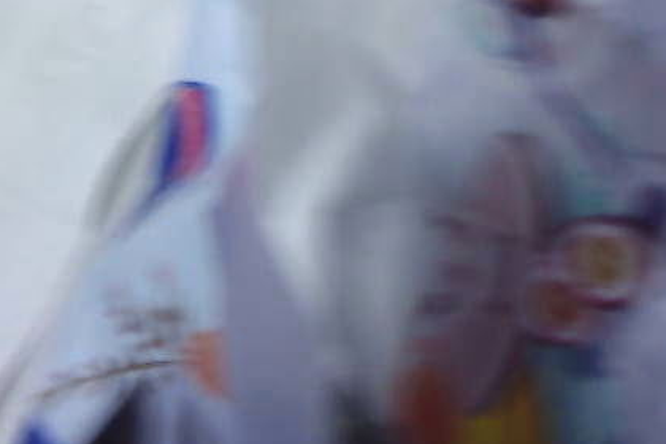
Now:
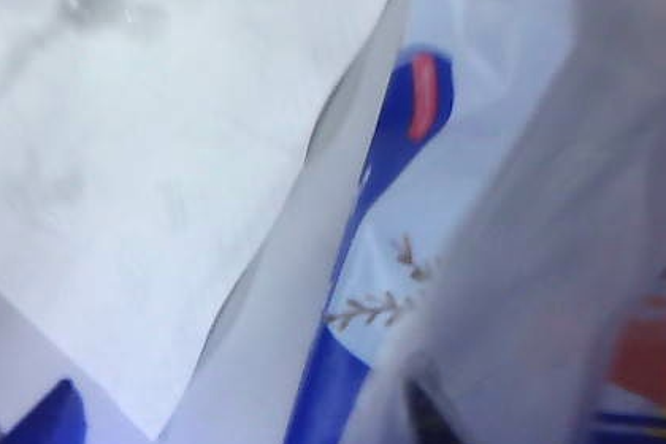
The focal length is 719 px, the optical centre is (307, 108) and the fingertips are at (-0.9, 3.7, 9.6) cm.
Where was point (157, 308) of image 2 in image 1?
out of view
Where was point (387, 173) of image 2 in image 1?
[133, 220]
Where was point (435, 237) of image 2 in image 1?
[161, 285]
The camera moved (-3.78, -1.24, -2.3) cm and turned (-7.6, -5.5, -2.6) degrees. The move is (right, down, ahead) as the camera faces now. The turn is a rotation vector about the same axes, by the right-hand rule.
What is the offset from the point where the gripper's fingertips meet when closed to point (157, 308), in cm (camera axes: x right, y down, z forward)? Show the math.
Same point in image 1: out of view, so can't triangulate
Estimated depth ≈ 23.2 cm
Right of the camera = (x − centre x) × depth / focal length = (157 − 307) × 23.2 / 719 = -4.8 cm
Down from the camera = (y − centre y) × depth / focal length = (308 − 108) × 23.2 / 719 = 6.5 cm
From the fingertips = (right, down, depth) − fingertips = (-4.8, 6.5, 23.2) − (-0.9, 3.7, 9.6) = (-3.9, 2.8, 13.6) cm
If I closed now, would that point be between the fingertips? no
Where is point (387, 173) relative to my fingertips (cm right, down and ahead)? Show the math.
Same point in image 1: (133, 220)
Lens distortion: small
With the camera's turn undone = (133, 220) rotated by (7.6, 5.5, 2.6) degrees = (204, 116)
Shift in x = 204 − 387 = -183 px
Pixels from centre = 204 − 307 = -103 px
Depth = (focal length × move right − pixels from centre × move ahead) / shift = (719 × (-3.78) − (-103) × (-2.3)) / (-183) = (-2717.82 − 236.9) / (-183) = -2954.72 / (-183) = 16.1 cm
Right of the camera = (x − centre x) × depth / focal length = (387 − 307) × 16.1 / 719 = 1.8 cm
Down from the camera = (y − centre y) × depth / focal length = (173 − 108) × 16.1 / 719 = 1.5 cm
From the fingertips = (right, down, depth) − fingertips = (1.8, 1.5, 16.1) − (-0.9, 3.7, 9.6) = (2.7, -2.2, 6.5) cm
If I closed now, would that point be between the fingertips? no
